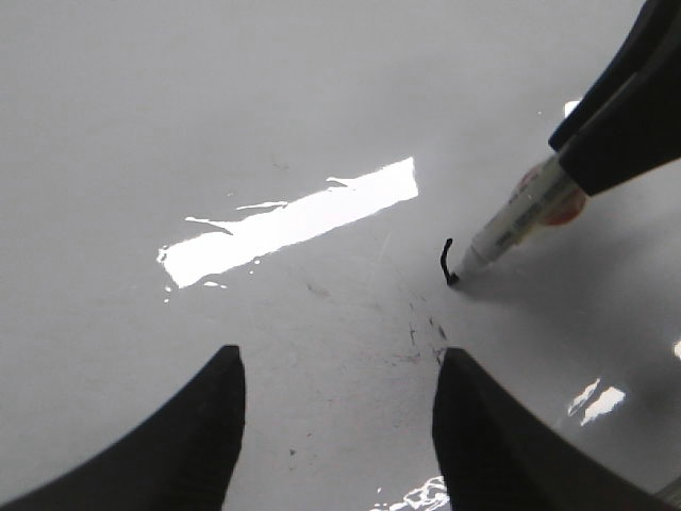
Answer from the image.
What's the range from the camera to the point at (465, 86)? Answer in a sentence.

From the lens, the point at (465, 86) is about 0.333 meters away.

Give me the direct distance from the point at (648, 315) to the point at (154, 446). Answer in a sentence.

The segment joining the point at (648, 315) and the point at (154, 446) has a length of 0.282 meters.

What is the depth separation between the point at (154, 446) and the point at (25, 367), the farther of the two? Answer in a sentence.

With the point at (154, 446) set to zero depth, the point at (25, 367) sits at 0.142 meters.

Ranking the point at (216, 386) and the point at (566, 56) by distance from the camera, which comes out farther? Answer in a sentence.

Of the pair the point at (216, 386) and the point at (566, 56), the one farther out is the point at (566, 56).

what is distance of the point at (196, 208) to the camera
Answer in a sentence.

The point at (196, 208) sits 0.261 meters from the camera.

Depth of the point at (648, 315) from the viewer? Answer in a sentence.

The point at (648, 315) sits 0.282 meters from the camera.

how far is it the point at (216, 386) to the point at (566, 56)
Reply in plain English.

Straight-line distance, the point at (216, 386) to the point at (566, 56): 0.357 meters.

